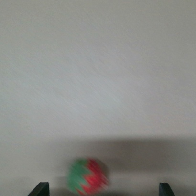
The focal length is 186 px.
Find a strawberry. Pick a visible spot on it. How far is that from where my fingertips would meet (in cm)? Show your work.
Where the fingertips would meet: at (104, 186), depth ≈ 16.4 cm
Strawberry: at (87, 176), depth ≈ 16.0 cm
Forward = object depth − fingertip depth = 16.0 − 16.4 = -0.4 cm
Right of the fingertips ≈ -1.4 cm
Down from the fingertips ≈ -1.1 cm
Distance = √(forward² + right² + down²) = √((-0.4)² + (-1.4)² + (-1.1)²) = 1.8 cm
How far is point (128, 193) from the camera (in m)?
0.175
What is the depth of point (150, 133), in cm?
17.6
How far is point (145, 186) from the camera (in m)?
0.175
